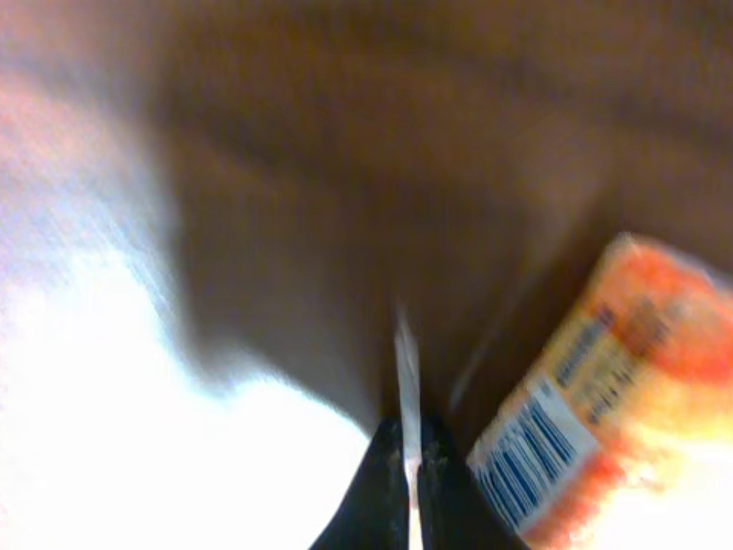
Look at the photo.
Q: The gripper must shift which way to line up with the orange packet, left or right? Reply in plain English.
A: Going by the photo, right.
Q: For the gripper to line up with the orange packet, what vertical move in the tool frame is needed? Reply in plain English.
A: About 1.8 centimetres up.
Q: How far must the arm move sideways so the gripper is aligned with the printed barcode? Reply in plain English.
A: Around 2.2 centimetres to the right.
